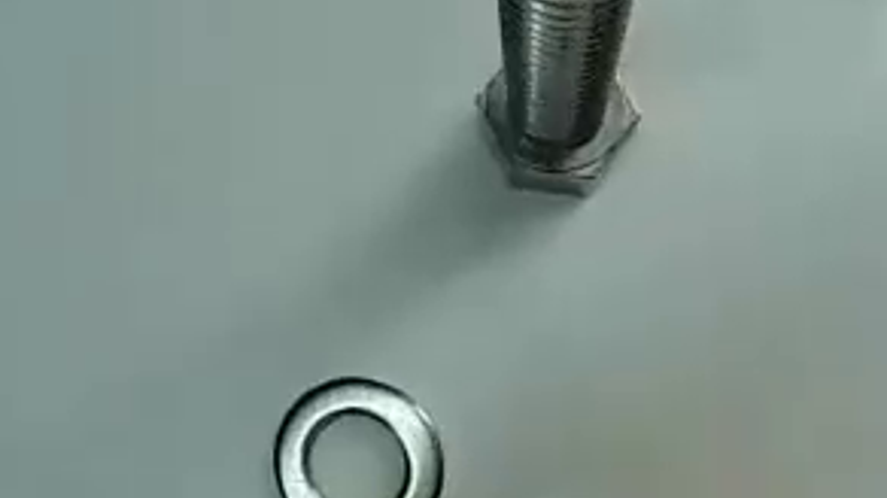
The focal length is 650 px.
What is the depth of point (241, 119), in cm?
14.1
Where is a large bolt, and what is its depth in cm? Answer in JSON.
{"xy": [557, 110], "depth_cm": 10.9}
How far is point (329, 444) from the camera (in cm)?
12.9
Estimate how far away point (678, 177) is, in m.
0.136
